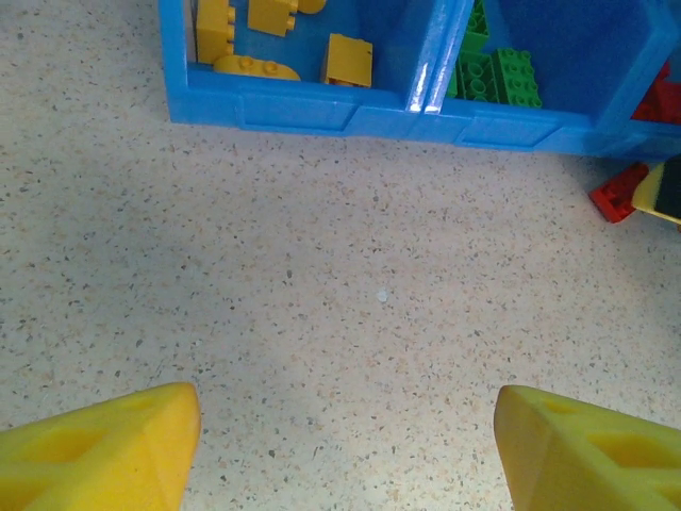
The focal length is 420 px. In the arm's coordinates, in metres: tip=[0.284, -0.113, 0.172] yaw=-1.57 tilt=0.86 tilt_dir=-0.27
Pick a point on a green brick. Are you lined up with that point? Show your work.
Green brick: pixel (514, 69)
Where the gripper would land if it went straight down: (265, 406)
Error right in the picture ≈ 0.185 m
Error up in the picture ≈ 0.266 m
Picture right, in the arm's axes = (cos(yaw), sin(yaw)) = (cos(-1.57), sin(-1.57)) = (0.001, -1.000)
Picture up, in the arm's axes = (-sin(yaw), cos(yaw)) = (1.000, 0.001)
Move = error right × picture right + error up × picture up = 0.185 × (0.001, -1.000) + 0.266 × (1.000, 0.001) = (0.266, -0.185) m
Goal = tip + move = (0.284, -0.113) + (0.266, -0.185) = (0.550, -0.298) m
Distance to move = √(0.266² + (-0.185)²) = 0.324 m
Lined up (within 0.02 m)? 0.324 ≥ 0.02, so no
